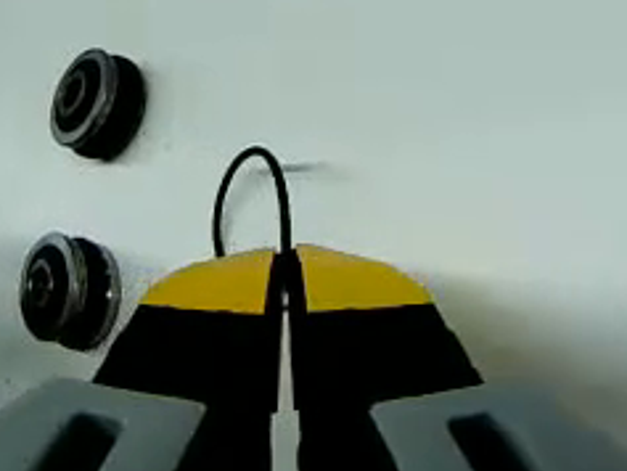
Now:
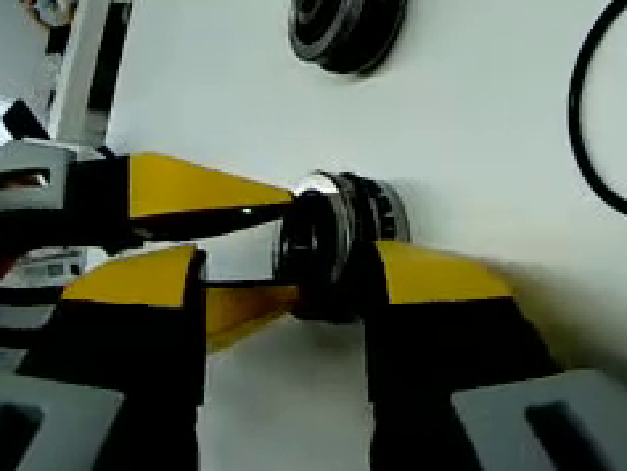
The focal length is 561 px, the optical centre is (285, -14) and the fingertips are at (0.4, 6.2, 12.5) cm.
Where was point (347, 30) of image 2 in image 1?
[95, 129]
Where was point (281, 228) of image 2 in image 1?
[26, 266]
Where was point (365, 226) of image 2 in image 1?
[93, 279]
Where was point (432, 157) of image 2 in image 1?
[143, 239]
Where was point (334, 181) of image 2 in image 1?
[69, 242]
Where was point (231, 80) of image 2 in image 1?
out of view
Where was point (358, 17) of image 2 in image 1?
[104, 120]
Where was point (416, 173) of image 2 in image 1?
[131, 245]
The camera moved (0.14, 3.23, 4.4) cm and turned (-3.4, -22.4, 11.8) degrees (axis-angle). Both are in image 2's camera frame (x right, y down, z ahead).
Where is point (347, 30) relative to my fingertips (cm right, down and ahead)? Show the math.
Match in image 1: (95, 129)
Lens distortion: too large to triangulate
Depth by eye ~ 16.1 cm
Right of the camera = (x - centre x) * depth / focal length = (347 - 285) * 16.1 / 561 = 1.8 cm
Down from the camera = (y - centre y) * depth / focal length = (30 - (-14)) * 16.1 / 561 = 1.3 cm
From the fingertips = (right, down, depth) - fingertips = (1.8, 1.3, 16.1) - (0.4, 6.2, 12.5) = (1.4, -4.9, 3.6) cm
Would the fingertips close on that exact spot? no
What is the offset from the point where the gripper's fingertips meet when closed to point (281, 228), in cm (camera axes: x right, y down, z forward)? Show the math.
Match in image 1: (26, 266)
Lens distortion: too large to triangulate
Depth by eye ~ 14.5 cm
Right of the camera ~ -0.1 cm
Down from the camera ~ 6.7 cm
From the fingertips = (right, down, depth) - fingertips = (-0.1, 6.7, 14.5) - (0.4, 6.2, 12.5) = (-0.5, 0.5, 2.0) cm
Would the fingertips close on that exact spot? no
